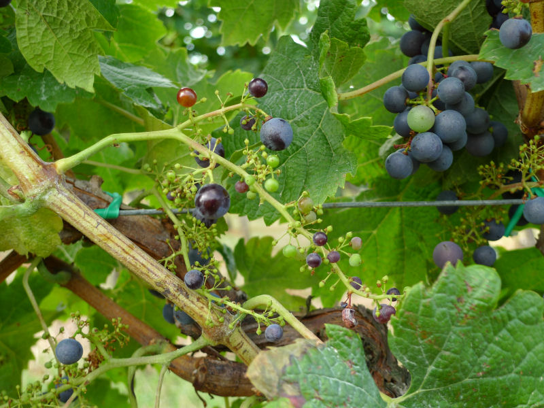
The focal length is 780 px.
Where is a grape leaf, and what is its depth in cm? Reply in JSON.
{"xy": [309, 132], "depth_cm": 39.1}
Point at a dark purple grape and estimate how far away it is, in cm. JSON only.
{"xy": [212, 201], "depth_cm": 29.7}
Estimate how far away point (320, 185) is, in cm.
37.4
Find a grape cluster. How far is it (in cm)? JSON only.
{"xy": [438, 112], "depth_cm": 36.3}
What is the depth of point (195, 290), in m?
0.33
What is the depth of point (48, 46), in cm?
36.2
